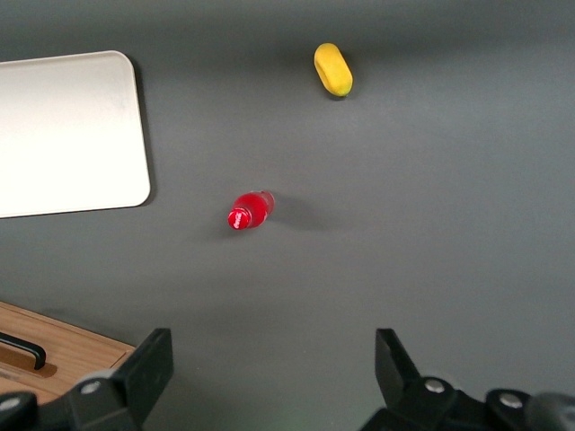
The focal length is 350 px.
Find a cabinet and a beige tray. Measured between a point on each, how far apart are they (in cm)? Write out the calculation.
Cabinet: at (64, 359), depth: about 58.4 cm
Beige tray: at (67, 134), depth: about 61.3 cm
Offset across the image: about 39.2 cm
Depth offset = 61.3 - 58.4 = 2.9 cm
Distance = sqrt(offset across the image^2 + depth offset^2) = sqrt(39.2^2 + 2.9^2) = 39.3 cm
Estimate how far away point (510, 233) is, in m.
0.62
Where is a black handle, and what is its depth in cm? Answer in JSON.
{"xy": [27, 347], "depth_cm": 55.0}
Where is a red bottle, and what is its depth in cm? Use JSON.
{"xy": [249, 211], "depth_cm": 42.4}
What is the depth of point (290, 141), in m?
0.60
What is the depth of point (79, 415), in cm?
8.3
